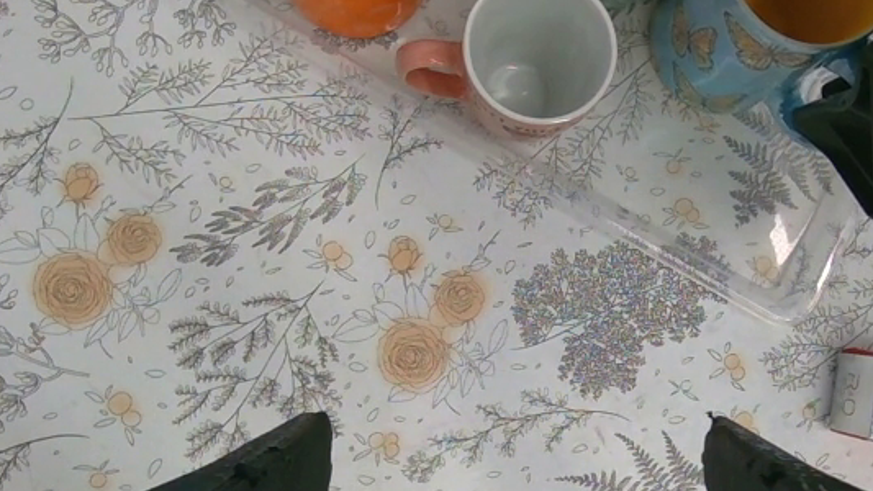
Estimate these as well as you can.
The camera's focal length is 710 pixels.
**If the box drawn around the blue butterfly mug near (x=734, y=51) is expanded until it covers the pink printed mug near (x=526, y=67) too, which vertical edge of the box stays where it was, the left or right one?**
right

**Facing the camera, which way do I nudge the blue butterfly mug near (x=734, y=51) so it gets nearer the pink printed mug near (x=526, y=67), my right or left?**
right

